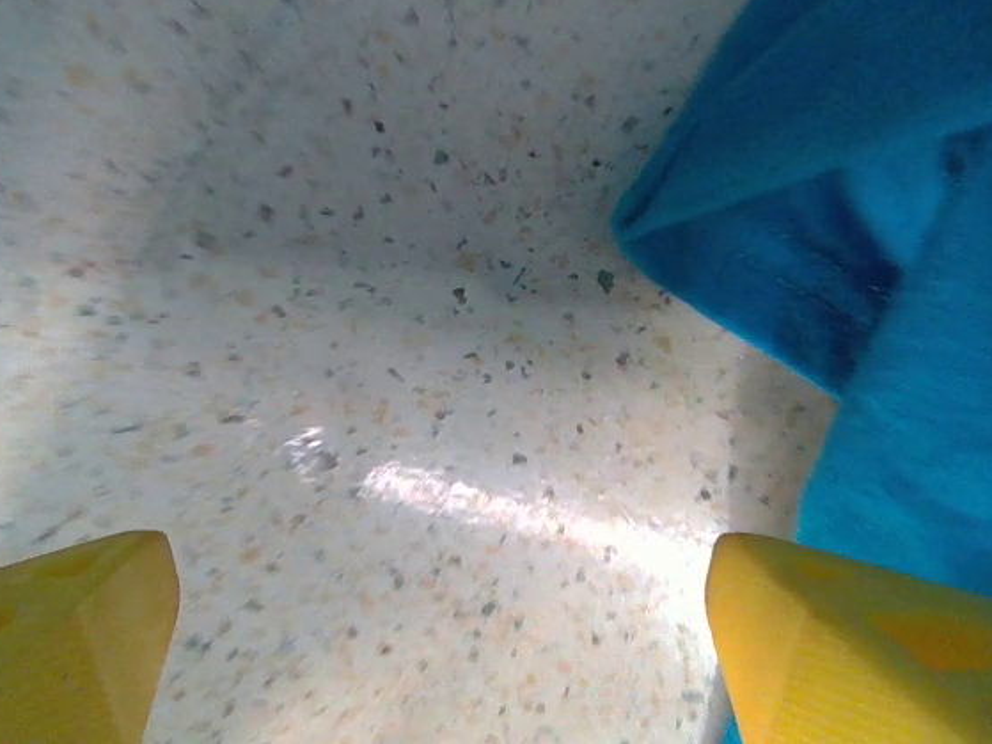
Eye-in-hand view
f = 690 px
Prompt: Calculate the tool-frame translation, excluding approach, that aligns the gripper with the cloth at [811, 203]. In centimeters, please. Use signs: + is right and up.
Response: [6.6, 3.6]

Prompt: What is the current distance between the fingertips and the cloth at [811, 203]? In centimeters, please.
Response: 9.1

